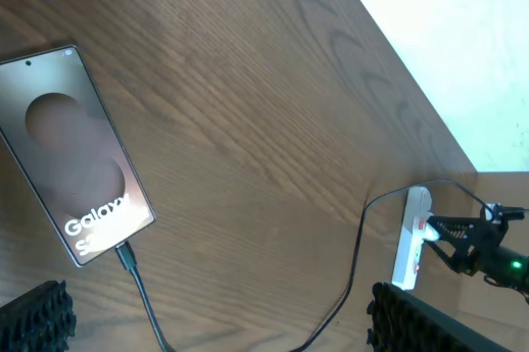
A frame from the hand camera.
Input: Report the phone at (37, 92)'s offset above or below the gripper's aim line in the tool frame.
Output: Up: 26 millimeters
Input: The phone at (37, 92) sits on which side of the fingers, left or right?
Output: Left
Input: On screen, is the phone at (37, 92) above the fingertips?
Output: Yes
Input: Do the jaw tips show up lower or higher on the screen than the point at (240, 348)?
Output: Higher
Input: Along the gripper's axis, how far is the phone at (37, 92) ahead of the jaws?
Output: ~176 millimeters
